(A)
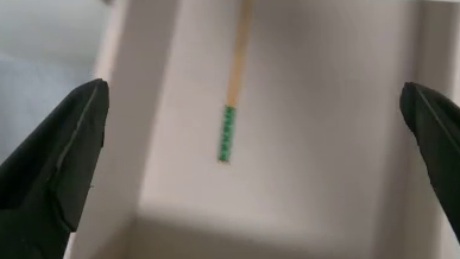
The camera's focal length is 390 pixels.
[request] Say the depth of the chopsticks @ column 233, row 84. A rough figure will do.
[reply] 0.50 m or so.
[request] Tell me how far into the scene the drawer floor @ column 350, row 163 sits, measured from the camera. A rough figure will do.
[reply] 0.46 m or so.
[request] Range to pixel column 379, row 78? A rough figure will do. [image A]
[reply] Estimated at 0.46 m.
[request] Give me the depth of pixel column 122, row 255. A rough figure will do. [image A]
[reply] The camera is 0.50 m from pixel column 122, row 255.
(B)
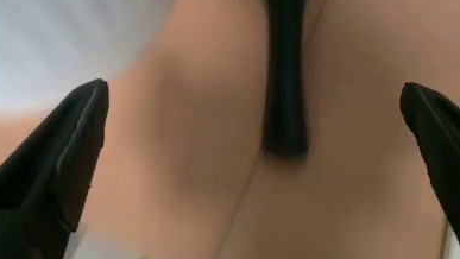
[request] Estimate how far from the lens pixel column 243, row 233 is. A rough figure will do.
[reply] The camera is 0.18 m from pixel column 243, row 233.
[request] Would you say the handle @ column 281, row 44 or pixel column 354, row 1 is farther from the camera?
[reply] I'd go with pixel column 354, row 1.
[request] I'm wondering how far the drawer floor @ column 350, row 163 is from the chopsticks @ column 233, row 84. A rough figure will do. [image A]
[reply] Roughly 0.17 m.
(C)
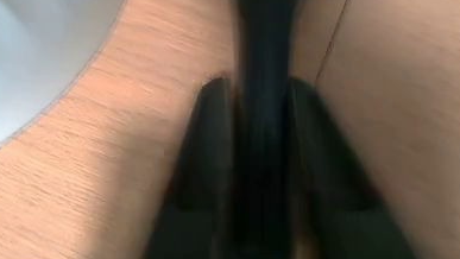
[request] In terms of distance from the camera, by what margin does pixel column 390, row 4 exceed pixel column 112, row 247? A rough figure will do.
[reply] by 0.03 m
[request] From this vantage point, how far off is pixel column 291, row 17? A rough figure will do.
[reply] It's 0.13 m away.
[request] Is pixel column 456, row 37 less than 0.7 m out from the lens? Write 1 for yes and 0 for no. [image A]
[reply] 1
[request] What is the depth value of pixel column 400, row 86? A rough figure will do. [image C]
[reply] Approximately 0.14 m.
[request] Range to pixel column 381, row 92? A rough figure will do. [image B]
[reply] Looks like 0.20 m.
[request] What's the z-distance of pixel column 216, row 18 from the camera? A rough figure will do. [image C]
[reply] The depth is 0.14 m.
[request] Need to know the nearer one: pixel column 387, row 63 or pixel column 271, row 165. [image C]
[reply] Looks like pixel column 271, row 165.
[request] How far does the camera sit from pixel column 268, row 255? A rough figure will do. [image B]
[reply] About 0.18 m from the camera.
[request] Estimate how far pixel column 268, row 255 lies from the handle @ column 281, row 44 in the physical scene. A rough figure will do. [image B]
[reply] ~0.10 m
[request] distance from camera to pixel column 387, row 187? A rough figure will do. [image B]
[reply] Roughly 0.19 m from the viewpoint.
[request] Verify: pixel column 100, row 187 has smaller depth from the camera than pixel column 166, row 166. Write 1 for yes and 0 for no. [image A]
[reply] 1
